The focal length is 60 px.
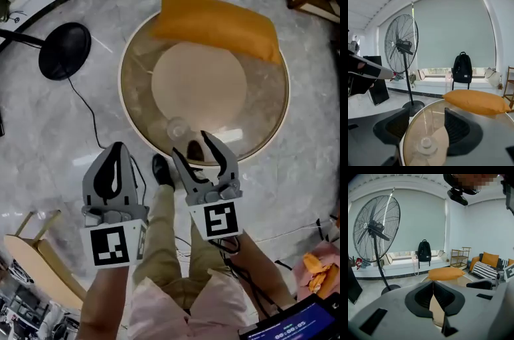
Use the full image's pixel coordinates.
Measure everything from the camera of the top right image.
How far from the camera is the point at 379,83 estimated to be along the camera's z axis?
3.483 ft

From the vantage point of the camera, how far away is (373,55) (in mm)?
1558

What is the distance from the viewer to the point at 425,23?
0.99 meters

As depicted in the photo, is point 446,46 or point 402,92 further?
point 402,92

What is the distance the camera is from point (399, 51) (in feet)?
2.33

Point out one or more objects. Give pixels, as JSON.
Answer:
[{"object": "container", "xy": [426, 144]}]

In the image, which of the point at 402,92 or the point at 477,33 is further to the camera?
the point at 402,92

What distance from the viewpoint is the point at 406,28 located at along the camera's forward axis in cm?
52.2

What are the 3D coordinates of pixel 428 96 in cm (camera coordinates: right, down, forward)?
(-4.4, 29.6, 133.7)

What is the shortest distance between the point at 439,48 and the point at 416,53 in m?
0.51

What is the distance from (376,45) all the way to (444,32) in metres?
2.24

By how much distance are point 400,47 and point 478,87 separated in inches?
51.58

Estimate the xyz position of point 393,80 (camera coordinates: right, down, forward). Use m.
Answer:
(-1.018, -0.066, 1.542)

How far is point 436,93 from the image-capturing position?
49.05 inches

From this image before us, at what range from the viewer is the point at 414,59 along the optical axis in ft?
4.34

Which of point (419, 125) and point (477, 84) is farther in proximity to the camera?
point (477, 84)

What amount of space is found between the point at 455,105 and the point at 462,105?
37mm

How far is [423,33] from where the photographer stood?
42.51 inches
